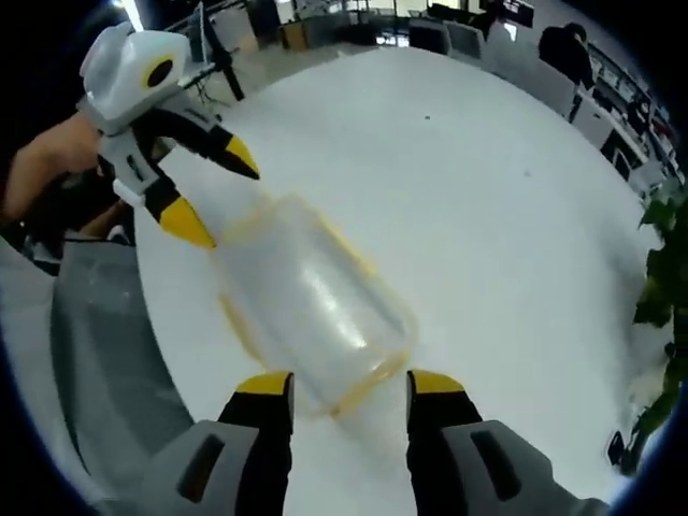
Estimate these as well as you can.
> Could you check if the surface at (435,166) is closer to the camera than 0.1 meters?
No
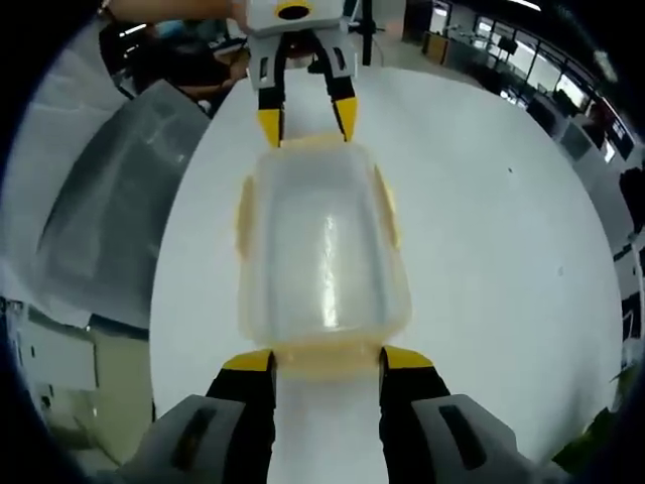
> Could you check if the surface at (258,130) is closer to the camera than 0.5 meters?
Yes
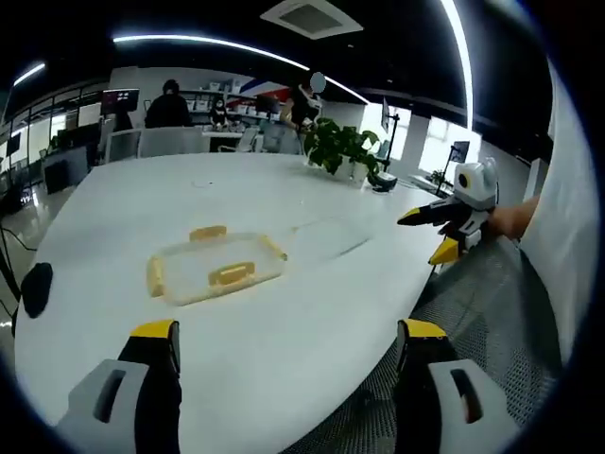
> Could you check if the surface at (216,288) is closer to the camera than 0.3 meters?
Yes
